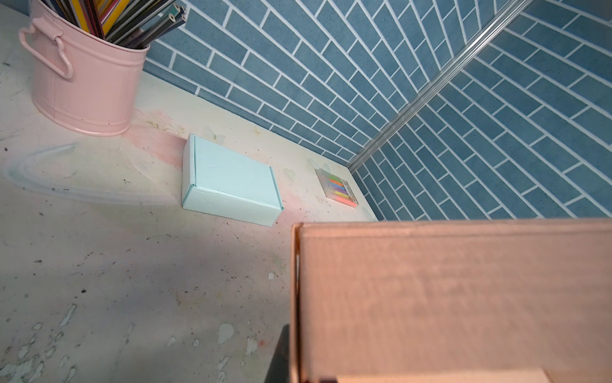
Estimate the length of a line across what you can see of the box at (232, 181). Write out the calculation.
Physical size ≈ 10.9 cm
Edge pixels: (225, 216), (239, 153)
Size in the image = √((239 − 225)² + (216 − 153)²) = 65 px
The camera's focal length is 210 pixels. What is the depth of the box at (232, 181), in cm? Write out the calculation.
Distance = focal length × physical size / size in the image = 210 × 10.9 / 65 = 35.2 cm
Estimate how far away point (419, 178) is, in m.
0.760
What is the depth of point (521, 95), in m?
0.596
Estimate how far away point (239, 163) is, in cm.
36.6
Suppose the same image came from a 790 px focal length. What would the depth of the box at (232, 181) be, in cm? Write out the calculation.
Distance = focal length × physical size / size in the image = 790 × 10.9 / 65 = 132.5 cm
